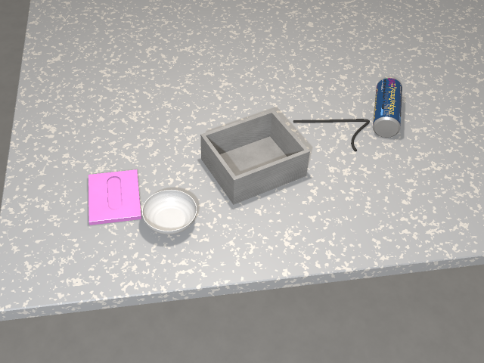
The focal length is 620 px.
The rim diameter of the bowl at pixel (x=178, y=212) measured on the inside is 90mm.
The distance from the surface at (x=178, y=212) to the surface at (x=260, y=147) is 222mm.
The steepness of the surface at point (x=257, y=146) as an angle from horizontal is 0 deg.
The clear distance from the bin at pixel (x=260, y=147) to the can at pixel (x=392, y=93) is 175mm.
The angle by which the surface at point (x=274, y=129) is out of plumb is 0 deg.
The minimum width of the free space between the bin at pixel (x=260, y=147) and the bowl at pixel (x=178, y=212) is 68mm.
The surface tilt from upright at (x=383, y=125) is 0 deg.
